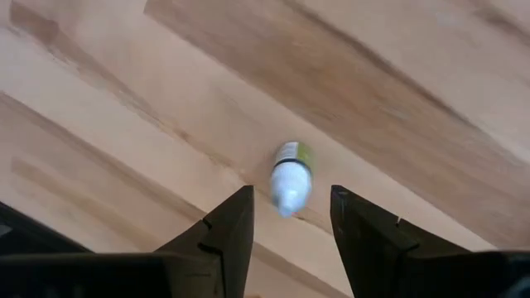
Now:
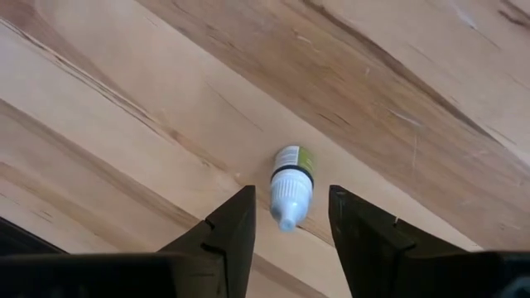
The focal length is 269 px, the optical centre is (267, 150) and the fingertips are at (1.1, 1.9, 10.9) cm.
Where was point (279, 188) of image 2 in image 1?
[279, 179]
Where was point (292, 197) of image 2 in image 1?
[291, 187]
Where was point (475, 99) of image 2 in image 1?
[460, 94]
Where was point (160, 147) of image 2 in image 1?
[171, 147]
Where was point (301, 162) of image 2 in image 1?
[300, 156]
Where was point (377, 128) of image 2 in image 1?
[370, 123]
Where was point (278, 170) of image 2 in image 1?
[278, 164]
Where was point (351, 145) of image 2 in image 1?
[346, 139]
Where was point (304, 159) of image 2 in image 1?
[302, 153]
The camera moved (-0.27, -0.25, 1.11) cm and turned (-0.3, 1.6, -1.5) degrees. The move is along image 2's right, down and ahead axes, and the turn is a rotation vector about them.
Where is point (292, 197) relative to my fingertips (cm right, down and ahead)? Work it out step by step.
In image 1: (291, 187)
Lens distortion: small
Without the rotation = (291, 187) rotated by (0.3, -1.6, 1.5) degrees = (282, 186)
Parallax in y = 186 - 197 = -11 px
Pixels from centre = 186 - 150 = 36 px
Depth = (focal length · move down - pixels from centre · move ahead) / parallax = (269 · (-0.25) - 36 · 1.11) / (-11) = (-67.25 - 39.96) / (-11) = -107.21 / (-11) = 9.7 cm
Right of the camera = (x - centre x) · depth / focal length = (292 - 267) · 9.7 / 269 = 0.9 cm
Down from the camera = (y - centre y) · depth / focal length = (197 - 150) · 9.7 / 269 = 1.7 cm
From the fingertips = (right, down, depth) - fingertips = (0.9, 1.7, 9.7) - (1.1, 1.9, 10.9) = (-0.2, -0.2, -1.2) cm
Would closing now pinch that exact spot? yes
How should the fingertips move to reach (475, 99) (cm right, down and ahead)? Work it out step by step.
In image 1: (460, 94)
Lens distortion: small
Without the rotation = (460, 94) rotated by (0.3, -1.6, 1.5) degrees = (450, 99)
Parallax in x = 450 - 475 = -25 px
Pixels from centre = 450 - 267 = 183 px
Depth = (focal length · move right - pixels from centre · move ahead) / parallax = (269 · (-0.27) - 183 · 1.11) / (-25) = (-72.63 - 203.13) / (-25) = -275.76 / (-25) = 11.0 cm
Right of the camera = (x - centre x) · depth / focal length = (475 - 267) · 11.0 / 269 = 8.5 cm
Down from the camera = (y - centre y) · depth / focal length = (99 - 150) · 11.0 / 269 = -2.1 cm
From the fingertips = (right, down, depth) - fingertips = (8.5, -2.1, 11.0) - (1.1, 1.9, 10.9) = (7.4, -4.0, 0.1) cm
Would closing now pinch that exact spot? no
